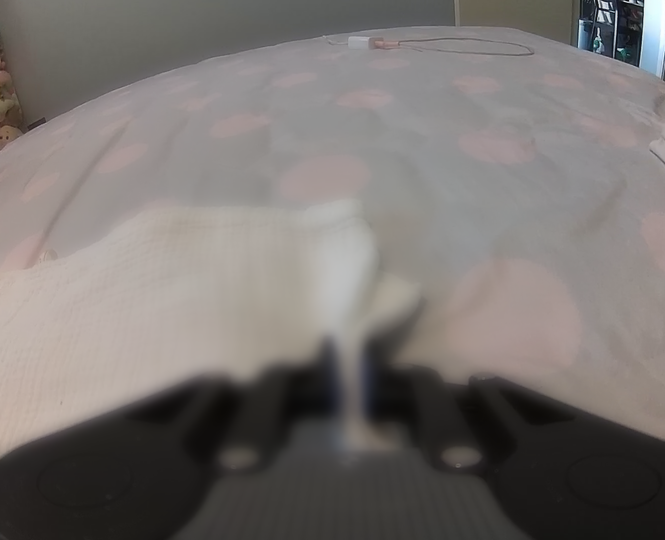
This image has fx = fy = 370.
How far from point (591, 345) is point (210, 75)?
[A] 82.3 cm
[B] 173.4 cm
A
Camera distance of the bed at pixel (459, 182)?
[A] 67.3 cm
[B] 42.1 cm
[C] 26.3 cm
C
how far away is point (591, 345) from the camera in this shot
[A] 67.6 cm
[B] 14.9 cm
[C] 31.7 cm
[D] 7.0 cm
B
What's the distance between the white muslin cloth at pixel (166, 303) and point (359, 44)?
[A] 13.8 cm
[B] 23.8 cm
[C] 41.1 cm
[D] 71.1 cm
D
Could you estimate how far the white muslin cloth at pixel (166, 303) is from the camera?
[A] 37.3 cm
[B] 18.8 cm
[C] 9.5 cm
B
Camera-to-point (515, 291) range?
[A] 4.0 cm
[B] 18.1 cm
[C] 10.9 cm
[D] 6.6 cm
B
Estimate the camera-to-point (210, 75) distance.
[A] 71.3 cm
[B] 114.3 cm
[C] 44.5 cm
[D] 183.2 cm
A
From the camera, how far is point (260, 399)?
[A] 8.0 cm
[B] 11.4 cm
A
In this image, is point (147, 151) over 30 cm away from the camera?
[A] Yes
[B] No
A
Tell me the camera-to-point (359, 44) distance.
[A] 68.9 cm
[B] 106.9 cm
A
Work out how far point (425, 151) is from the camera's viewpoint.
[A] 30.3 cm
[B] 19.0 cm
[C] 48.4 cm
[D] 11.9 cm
A
